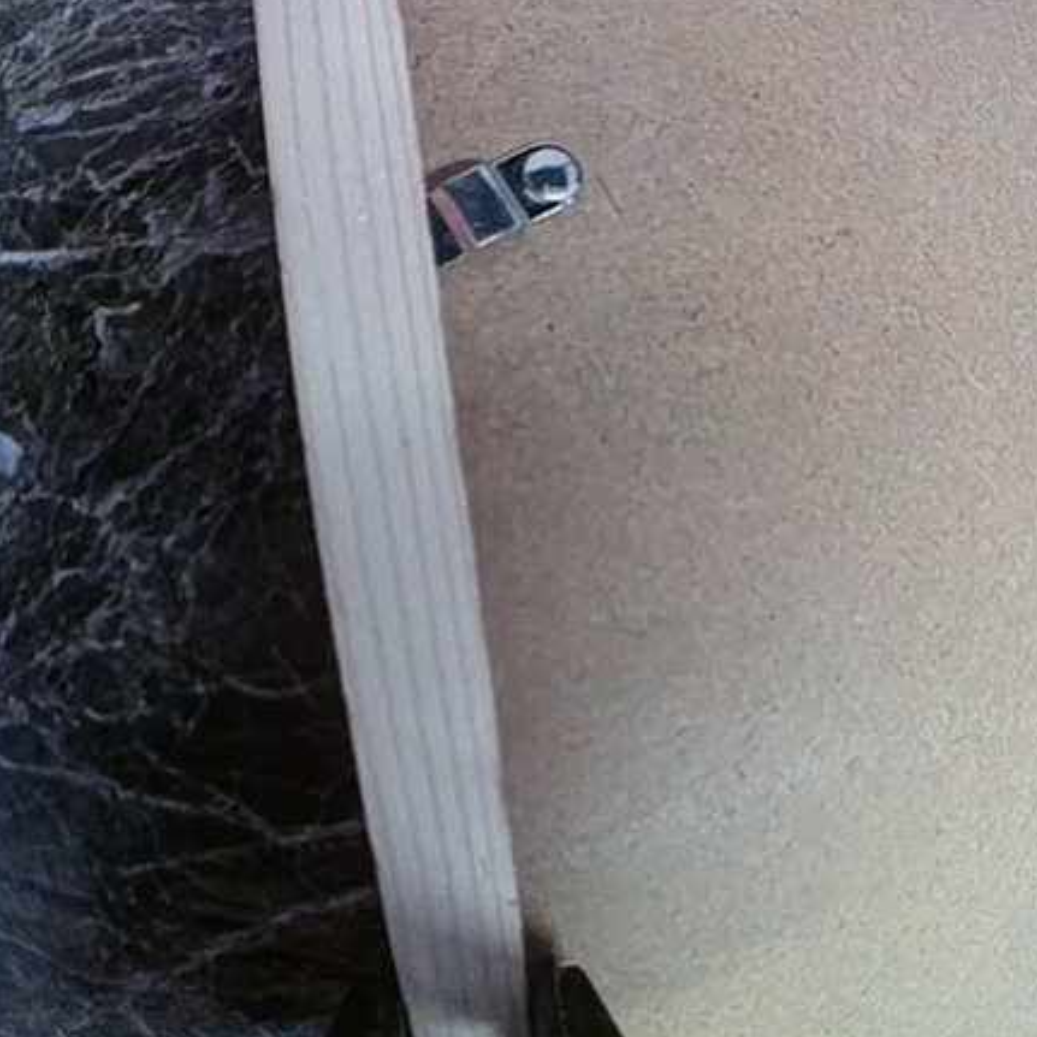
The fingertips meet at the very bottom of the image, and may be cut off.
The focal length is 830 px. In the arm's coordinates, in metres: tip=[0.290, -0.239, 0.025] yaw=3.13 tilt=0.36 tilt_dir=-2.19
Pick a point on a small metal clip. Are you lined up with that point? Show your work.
Small metal clip: at (487, 203)
Where the gripper would land: (472, 1003)
Error right in the picture ≈ 0.005 m
Error up in the picture ≈ 0.095 m
Picture right, in the arm's axes = (cos(yaw), sin(yaw)) = (cos(3.13), sin(3.13)) = (-1.000, 0.012)
Picture up, in the arm's axes = (-sin(yaw), cos(yaw)) = (-0.012, -1.000)
Move = error right · picture right + error up · picture up = 0.005 · (-1.000, 0.012) + 0.095 · (-0.012, -1.000) = (-0.006, -0.095) m
Target = tip + move = (0.290, -0.239) + (-0.006, -0.095) = (0.284, -0.334) m
Distance to move = √((-0.006)² + (-0.095)²) = 0.095 m
Lined up (within 0.02 m)? 0.095 ≥ 0.02, so no
